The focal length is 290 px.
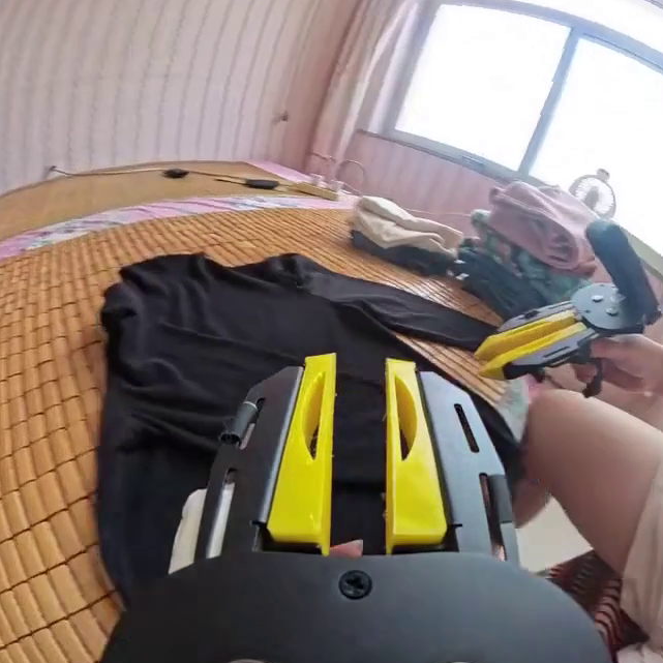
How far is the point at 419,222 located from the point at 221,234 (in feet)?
1.74

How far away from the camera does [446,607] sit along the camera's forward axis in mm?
35

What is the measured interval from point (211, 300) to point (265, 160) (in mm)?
1886

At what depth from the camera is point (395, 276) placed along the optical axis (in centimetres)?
69.3

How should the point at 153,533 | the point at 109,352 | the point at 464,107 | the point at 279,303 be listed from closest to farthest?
1. the point at 153,533
2. the point at 109,352
3. the point at 279,303
4. the point at 464,107

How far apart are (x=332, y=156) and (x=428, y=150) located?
692mm

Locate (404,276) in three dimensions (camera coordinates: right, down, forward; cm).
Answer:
(18.0, -13.8, 70.5)

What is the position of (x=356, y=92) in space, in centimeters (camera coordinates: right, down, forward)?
(11.4, -163.1, 161.7)

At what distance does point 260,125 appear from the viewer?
1.70 m

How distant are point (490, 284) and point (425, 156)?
5.056 ft

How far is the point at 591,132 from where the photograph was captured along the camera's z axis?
1.07 m

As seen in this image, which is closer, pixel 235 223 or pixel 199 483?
pixel 199 483

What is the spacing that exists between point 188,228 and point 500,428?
0.79m

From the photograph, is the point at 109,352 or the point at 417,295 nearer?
the point at 109,352

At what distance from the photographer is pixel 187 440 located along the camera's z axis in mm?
253

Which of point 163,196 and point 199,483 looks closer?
point 199,483

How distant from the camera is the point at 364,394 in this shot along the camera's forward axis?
35.0 cm

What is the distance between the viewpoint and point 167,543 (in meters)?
0.17

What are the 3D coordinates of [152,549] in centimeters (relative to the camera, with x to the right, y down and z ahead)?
(-14.7, 16.3, 16.5)

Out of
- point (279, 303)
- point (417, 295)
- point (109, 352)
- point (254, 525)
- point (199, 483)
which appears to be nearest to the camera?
point (254, 525)

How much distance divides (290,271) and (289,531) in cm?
50.8

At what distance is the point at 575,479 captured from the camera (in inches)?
11.04

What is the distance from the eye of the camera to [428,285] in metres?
0.69
